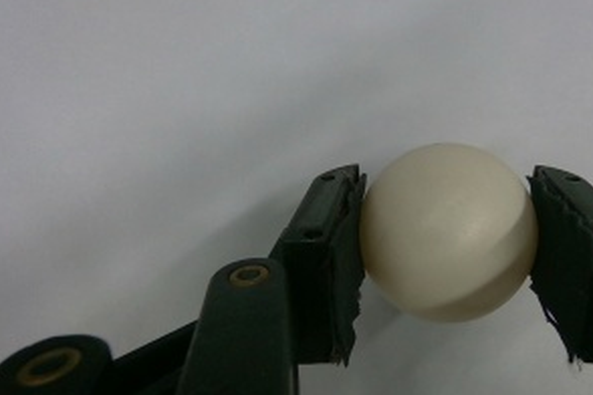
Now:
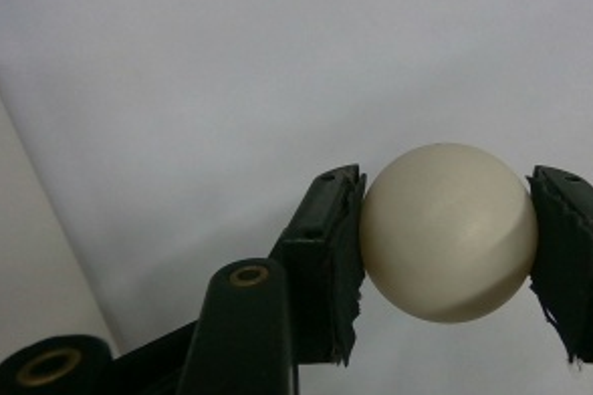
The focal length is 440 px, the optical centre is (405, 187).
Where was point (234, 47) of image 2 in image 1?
[103, 19]
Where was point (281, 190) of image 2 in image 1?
[178, 222]
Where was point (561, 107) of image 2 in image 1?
[569, 68]
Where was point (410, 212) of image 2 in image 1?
moved
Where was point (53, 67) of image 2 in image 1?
out of view
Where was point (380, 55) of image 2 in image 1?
[310, 13]
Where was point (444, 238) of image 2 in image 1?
moved
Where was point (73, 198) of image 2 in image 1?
out of view
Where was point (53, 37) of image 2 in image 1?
out of view
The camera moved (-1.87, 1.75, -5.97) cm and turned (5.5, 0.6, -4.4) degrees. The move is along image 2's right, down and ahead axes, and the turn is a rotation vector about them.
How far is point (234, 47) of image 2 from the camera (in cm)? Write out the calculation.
Same point in image 1: (103, 19)
Lens distortion: small
With the camera's turn undone = (103, 19) rotated by (-5.5, -0.6, 4.4) degrees = (118, 43)
Parallax in x = 118 - 234 = -116 px
Pixels from centre = 118 - 405 = -287 px
Depth = (focal length * move right - pixels from centre * move ahead) / parallax = (440 * (-1.87) - (-287) * (-5.97)) / (-116) = (-822.8 - 1713.39) / (-116) = -2536.19 / (-116) = 21.9 cm
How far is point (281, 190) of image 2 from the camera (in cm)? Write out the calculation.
Same point in image 1: (178, 222)
Lens distortion: small
With the camera's turn undone = (178, 222) rotated by (-5.5, -0.6, 4.4) degrees = (166, 247)
Parallax in x = 166 - 281 = -115 px
Pixels from centre = 166 - 405 = -239 px
Depth = (focal length * move right - pixels from centre * move ahead) / parallax = (440 * (-1.87) - (-239) * (-5.97)) / (-115) = (-822.8 - 1426.83) / (-115) = -2249.63 / (-115) = 19.6 cm
